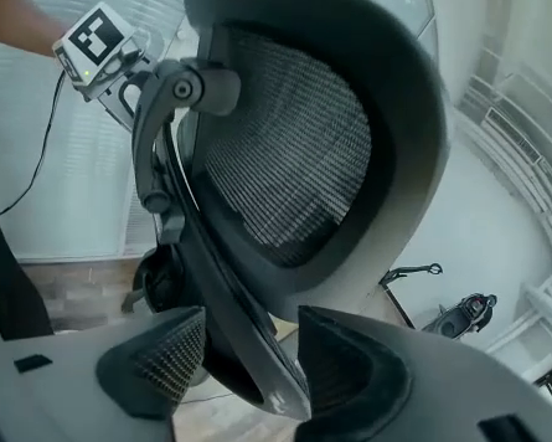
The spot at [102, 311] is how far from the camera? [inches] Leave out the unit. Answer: 27
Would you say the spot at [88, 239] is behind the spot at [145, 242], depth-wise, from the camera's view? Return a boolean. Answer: False
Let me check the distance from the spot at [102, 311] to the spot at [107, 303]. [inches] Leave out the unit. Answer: 2
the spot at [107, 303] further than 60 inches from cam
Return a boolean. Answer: False
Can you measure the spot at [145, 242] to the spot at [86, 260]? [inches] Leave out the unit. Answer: 15
